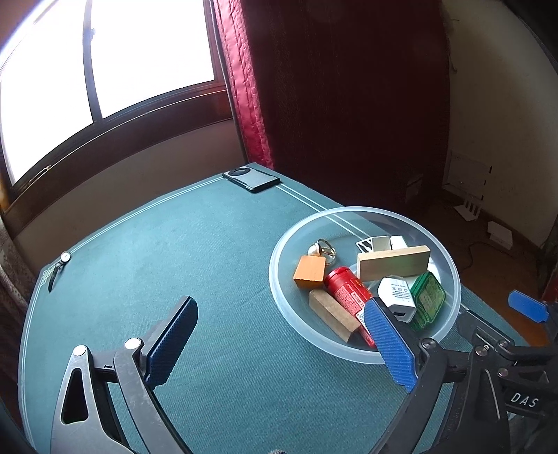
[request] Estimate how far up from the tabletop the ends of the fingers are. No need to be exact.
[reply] approx. 9 cm
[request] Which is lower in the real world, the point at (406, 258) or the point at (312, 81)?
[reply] the point at (406, 258)
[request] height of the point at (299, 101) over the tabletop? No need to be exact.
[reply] approx. 17 cm
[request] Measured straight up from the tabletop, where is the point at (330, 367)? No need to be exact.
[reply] approx. 0 cm
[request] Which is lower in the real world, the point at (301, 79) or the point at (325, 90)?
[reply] the point at (325, 90)
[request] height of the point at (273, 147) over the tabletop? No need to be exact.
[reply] approx. 6 cm
